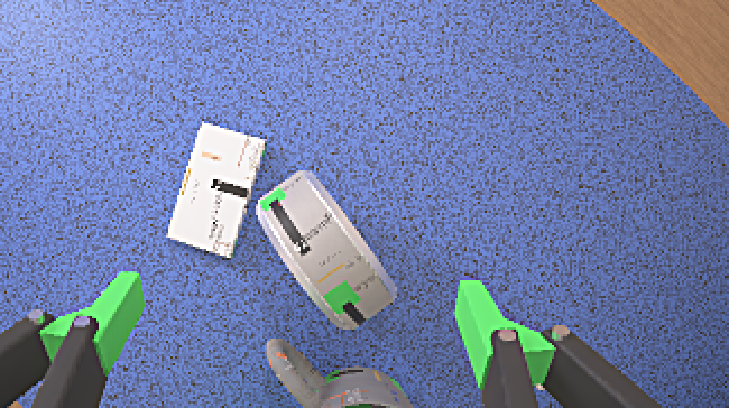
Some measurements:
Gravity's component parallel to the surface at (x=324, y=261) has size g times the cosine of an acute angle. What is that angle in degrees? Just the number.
88

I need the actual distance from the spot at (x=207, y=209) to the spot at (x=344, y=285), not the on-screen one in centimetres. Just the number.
11.4

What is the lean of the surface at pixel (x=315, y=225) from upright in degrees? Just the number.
71

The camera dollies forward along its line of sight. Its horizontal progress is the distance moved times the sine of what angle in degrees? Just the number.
5

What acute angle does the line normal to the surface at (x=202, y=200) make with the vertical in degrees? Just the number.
0

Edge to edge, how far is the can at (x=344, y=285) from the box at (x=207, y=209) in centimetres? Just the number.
2.0

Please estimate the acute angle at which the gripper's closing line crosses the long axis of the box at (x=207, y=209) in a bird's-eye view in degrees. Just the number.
74

